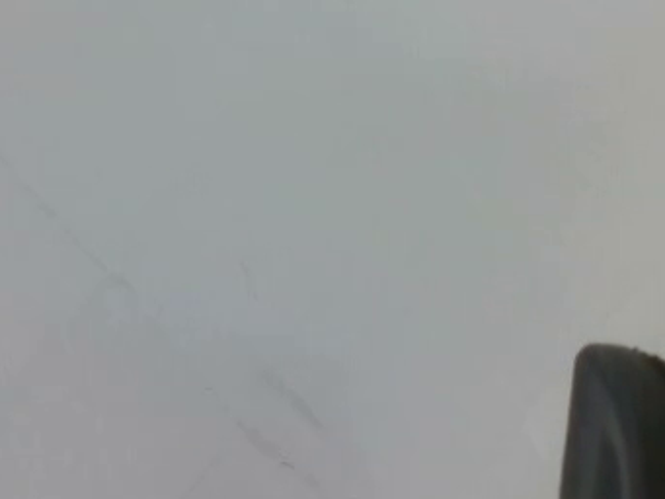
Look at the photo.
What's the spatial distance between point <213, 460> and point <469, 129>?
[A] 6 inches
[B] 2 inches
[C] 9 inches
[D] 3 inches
A
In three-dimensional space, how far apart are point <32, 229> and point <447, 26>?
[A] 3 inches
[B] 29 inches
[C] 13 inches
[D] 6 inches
D
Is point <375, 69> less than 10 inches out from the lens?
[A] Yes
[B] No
B
